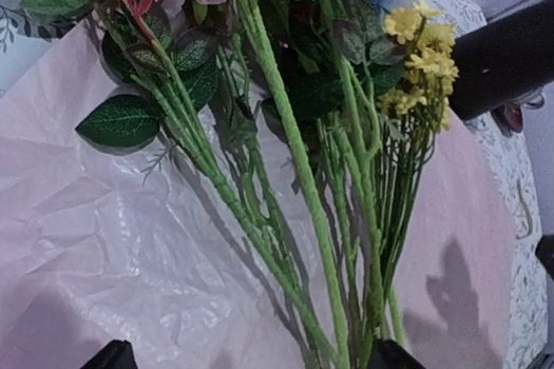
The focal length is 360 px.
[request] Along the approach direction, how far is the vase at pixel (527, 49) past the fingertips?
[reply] Roughly 239 mm ahead of the tips.
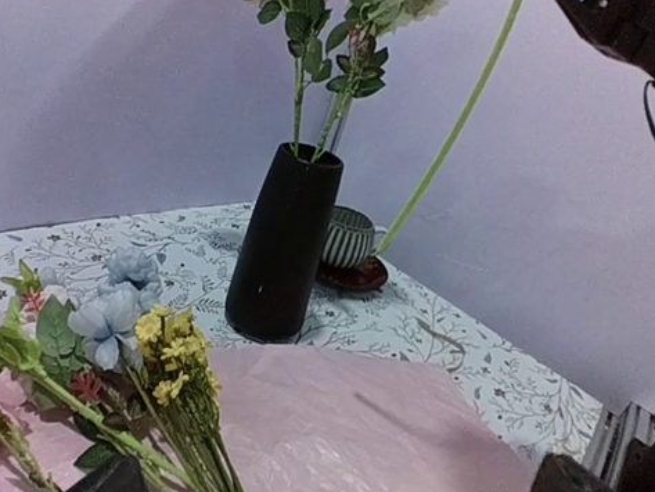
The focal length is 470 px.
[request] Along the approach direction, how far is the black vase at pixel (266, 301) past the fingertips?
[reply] Roughly 368 mm ahead of the tips.
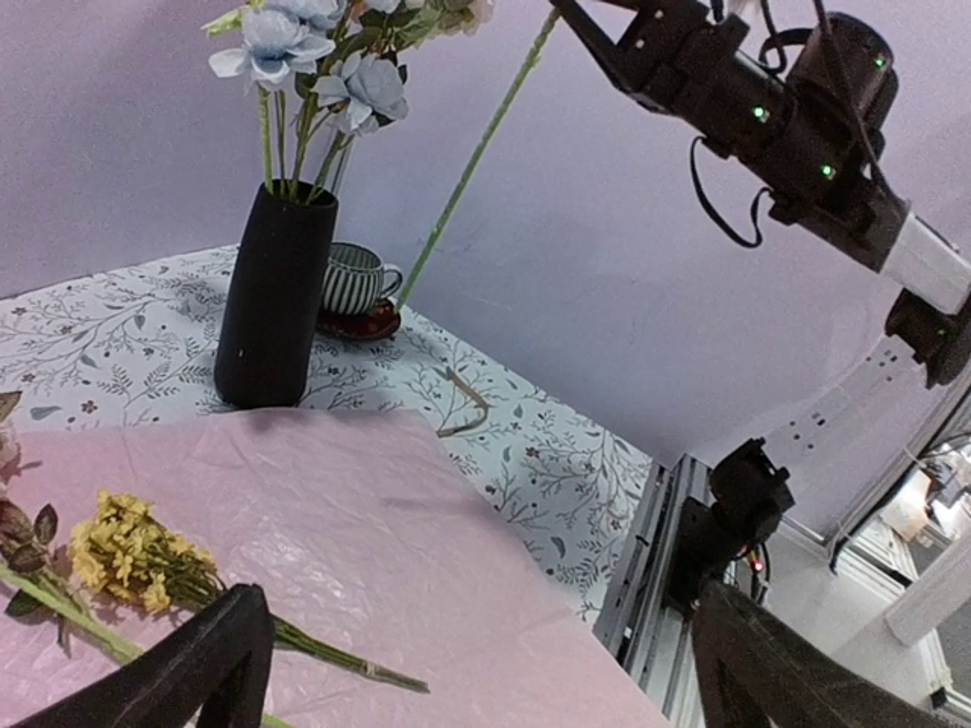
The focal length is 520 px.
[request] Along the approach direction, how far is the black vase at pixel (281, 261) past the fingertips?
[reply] Roughly 332 mm ahead of the tips.
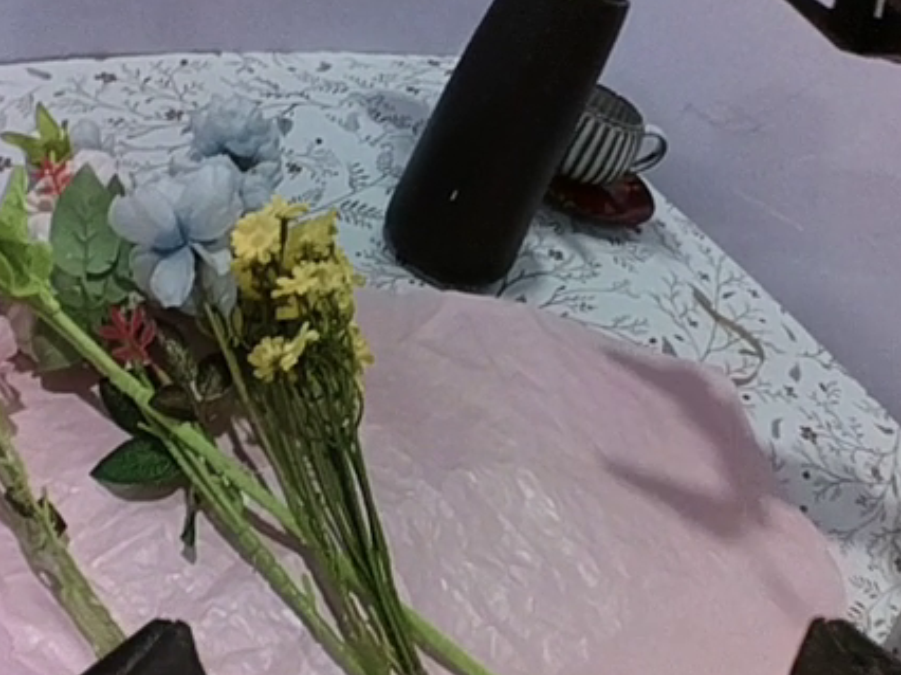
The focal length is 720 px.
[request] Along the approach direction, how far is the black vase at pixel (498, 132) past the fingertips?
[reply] Roughly 357 mm ahead of the tips.
